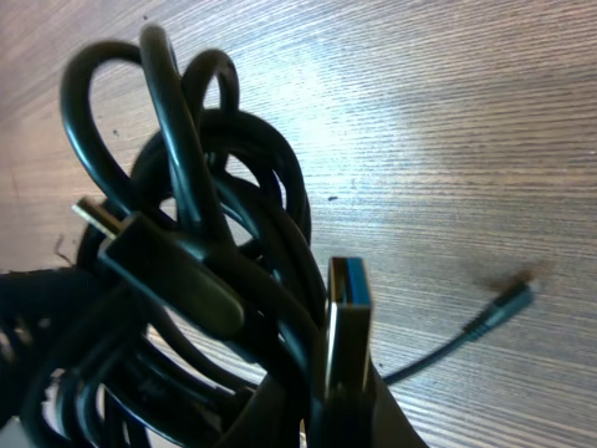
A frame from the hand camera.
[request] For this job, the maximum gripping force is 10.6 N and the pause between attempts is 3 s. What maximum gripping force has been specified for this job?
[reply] 10.6 N
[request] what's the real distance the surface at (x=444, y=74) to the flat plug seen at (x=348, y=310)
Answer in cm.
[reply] 18.5cm.
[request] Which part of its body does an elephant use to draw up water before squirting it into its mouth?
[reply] An elephant uses its trunk to draw up water.
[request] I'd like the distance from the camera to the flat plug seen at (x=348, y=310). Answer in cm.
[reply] 6.2cm.
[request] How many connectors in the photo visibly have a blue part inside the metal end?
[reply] One connector
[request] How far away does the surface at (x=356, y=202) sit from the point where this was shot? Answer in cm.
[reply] 25.3cm.
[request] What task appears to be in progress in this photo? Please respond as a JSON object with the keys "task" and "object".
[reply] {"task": "handling or picking up a bundle", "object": "black cables"}
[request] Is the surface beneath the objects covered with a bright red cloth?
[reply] No, the surface is bare and has a brown wood-grain appearance.
